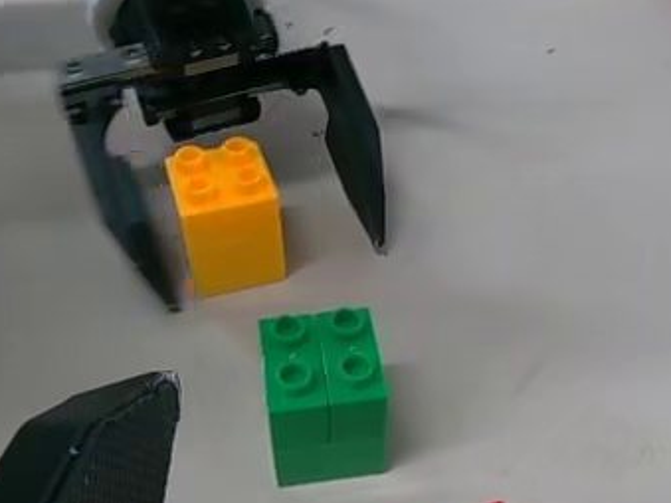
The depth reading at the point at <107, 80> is 27.3 centimeters.
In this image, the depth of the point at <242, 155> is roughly 25.6 centimeters.
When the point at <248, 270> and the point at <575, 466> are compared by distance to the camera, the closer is the point at <575, 466>.
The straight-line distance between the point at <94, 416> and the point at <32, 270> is 21.2 centimeters.
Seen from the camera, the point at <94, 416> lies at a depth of 7.9 centimeters.
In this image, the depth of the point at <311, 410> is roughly 19.8 centimeters.
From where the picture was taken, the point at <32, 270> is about 27.5 centimeters away.
